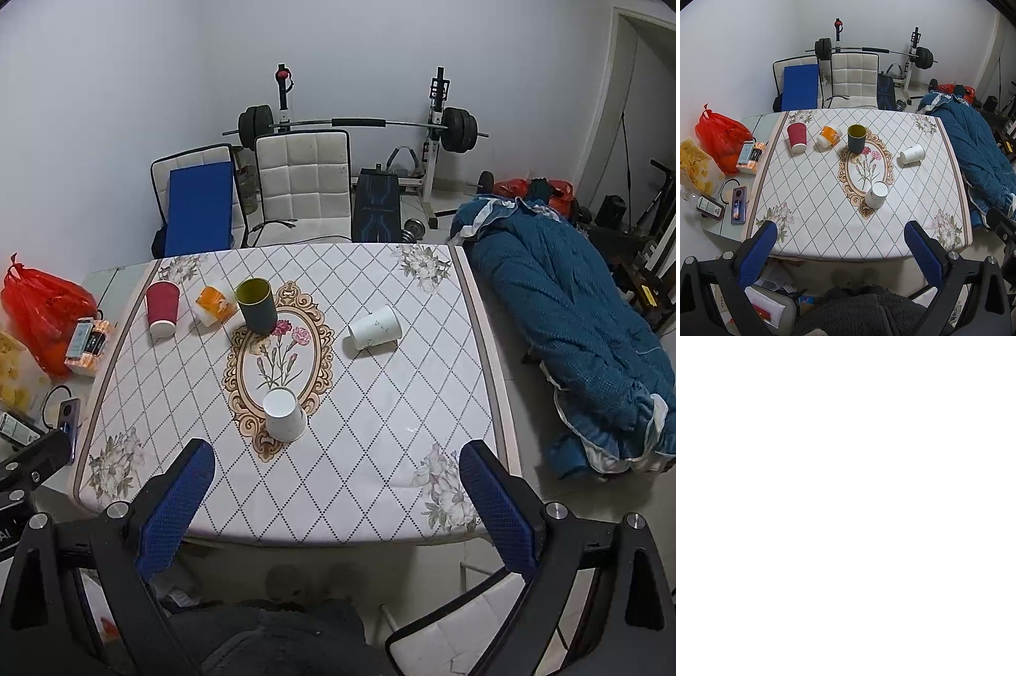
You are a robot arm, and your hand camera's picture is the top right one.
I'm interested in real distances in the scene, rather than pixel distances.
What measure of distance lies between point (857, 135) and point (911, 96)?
1923mm

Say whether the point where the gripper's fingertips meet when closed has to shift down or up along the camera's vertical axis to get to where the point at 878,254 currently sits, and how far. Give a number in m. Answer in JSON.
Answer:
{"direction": "down", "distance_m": 0.227}

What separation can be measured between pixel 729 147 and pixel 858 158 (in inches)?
21.73

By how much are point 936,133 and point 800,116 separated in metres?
0.692

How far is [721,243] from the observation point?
54.9cm

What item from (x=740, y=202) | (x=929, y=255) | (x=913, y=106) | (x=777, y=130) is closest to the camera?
(x=929, y=255)

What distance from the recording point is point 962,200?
523 mm

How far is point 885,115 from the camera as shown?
2.473 feet

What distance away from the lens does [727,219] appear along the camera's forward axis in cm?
48.2

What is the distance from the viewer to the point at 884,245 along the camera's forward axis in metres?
0.453

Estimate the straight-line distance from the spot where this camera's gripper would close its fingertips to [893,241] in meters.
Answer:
0.413

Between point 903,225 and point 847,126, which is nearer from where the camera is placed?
point 903,225

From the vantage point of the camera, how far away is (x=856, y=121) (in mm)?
727

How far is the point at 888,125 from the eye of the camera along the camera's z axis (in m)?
0.715

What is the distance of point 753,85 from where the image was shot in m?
0.852

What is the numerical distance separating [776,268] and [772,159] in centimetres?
77.7

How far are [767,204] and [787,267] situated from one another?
77.1 centimetres

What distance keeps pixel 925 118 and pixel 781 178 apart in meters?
0.762

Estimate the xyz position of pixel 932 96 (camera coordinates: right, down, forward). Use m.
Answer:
(0.989, -0.834, 1.529)

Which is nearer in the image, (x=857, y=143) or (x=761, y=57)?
(x=857, y=143)

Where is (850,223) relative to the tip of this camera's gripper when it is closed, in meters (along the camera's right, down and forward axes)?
(0.018, 0.138, 0.364)

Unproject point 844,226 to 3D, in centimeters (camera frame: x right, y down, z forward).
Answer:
(-0.9, 18.7, 48.8)

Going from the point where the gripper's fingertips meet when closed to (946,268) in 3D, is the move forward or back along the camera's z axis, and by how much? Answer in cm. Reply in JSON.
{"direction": "back", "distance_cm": 6.9}

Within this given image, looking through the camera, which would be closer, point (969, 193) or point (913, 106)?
point (969, 193)

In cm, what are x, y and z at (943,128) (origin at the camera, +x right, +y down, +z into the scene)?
(51.2, -21.6, 72.6)

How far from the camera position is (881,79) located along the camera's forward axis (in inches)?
74.57

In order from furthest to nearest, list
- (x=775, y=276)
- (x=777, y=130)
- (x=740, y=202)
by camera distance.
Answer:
(x=775, y=276)
(x=777, y=130)
(x=740, y=202)
